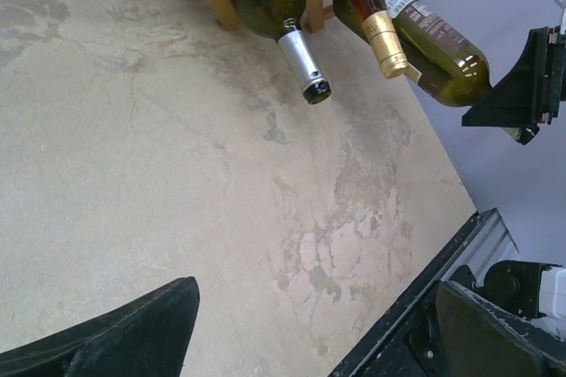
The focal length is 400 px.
Q: In a mirror-image copy of this picture, where would the black cap at x=316, y=93 be relative to the brown label at x=428, y=21: right or left?
A: right
Q: Suppose each object is pasted where the other one was. Is the black cap at x=316, y=93 now to the right or left of the wine bottle at x=448, y=71?
A: right
Q: To protect a centred gripper from the brown label at x=428, y=21, on which side should a bumper pad go, right or left?
A: right
Q: To centre the wine bottle at x=448, y=71 in view, should the wrist camera pan right or left?
A: right
